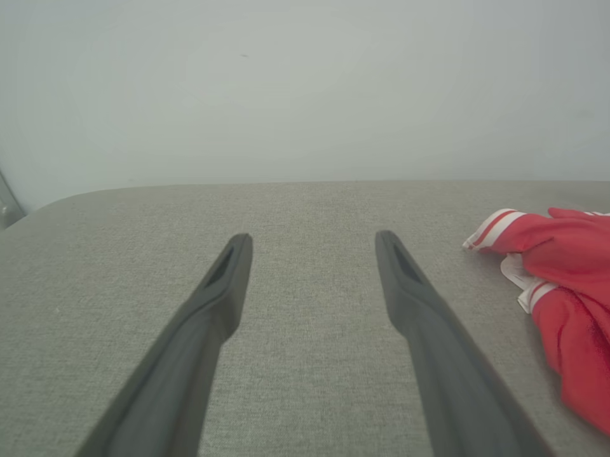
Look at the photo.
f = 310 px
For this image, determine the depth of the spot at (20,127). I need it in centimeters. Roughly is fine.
Roughly 62 centimeters from the viewpoint.
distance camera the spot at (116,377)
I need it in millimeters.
About 207 millimeters.
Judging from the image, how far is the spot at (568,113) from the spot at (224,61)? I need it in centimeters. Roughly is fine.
Around 67 centimeters.
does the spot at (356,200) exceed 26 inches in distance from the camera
no
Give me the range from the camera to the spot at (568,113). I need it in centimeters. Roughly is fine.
That's 56 centimeters.
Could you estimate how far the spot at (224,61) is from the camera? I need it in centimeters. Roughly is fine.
Maybe 54 centimeters.
